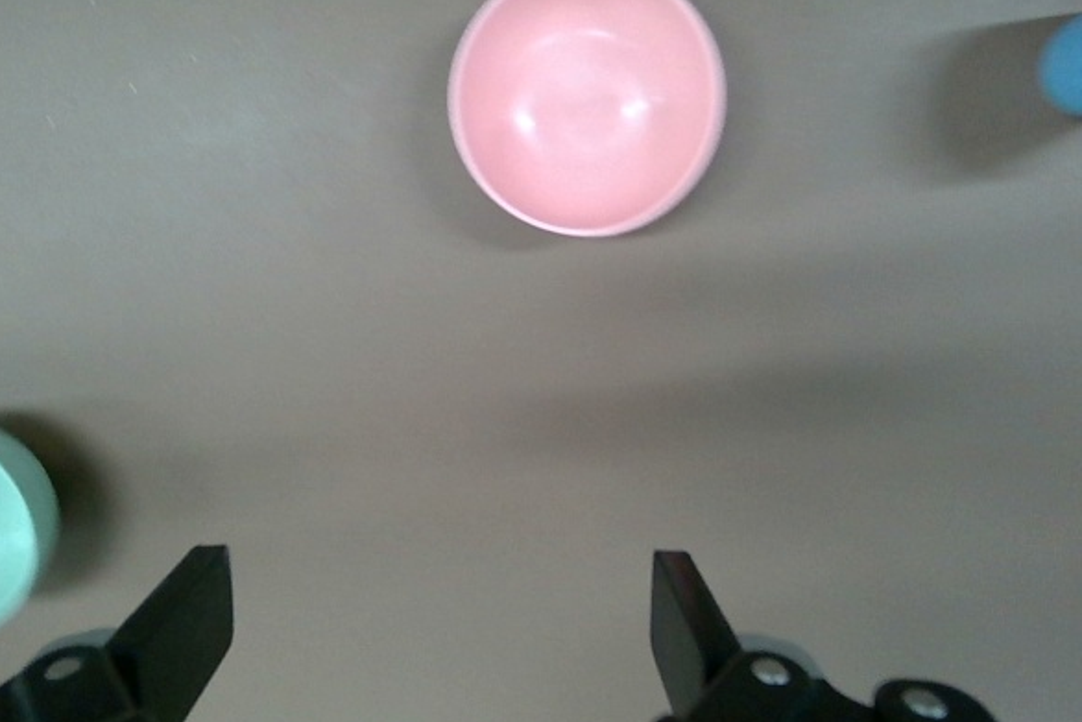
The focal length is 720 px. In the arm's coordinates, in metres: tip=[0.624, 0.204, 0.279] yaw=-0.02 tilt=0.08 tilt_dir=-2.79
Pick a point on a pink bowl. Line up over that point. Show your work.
Pink bowl: at (586, 100)
Where the gripper would land: (506, 338)
Error right in the image: about 0.047 m
Error up in the image: about 0.138 m
Image right, in the arm's axes = (cos(yaw), sin(yaw)) = (cos(-0.02), sin(-0.02)) = (1.000, -0.020)
Image up, in the arm's axes = (-sin(yaw), cos(yaw)) = (0.020, 1.000)
Move = error right * image right + error up * image up = 0.047 * (1.000, -0.020) + 0.138 * (0.020, 1.000) = (0.050, 0.137) m
New position = tip + move = (0.624, 0.204) + (0.050, 0.137) = (0.674, 0.341) m
Length of the move = sqrt(0.050^2 + 0.137^2) = 0.146 m
Lined up to begin with (within 0.02 m)? 0.146 >= 0.02, so no
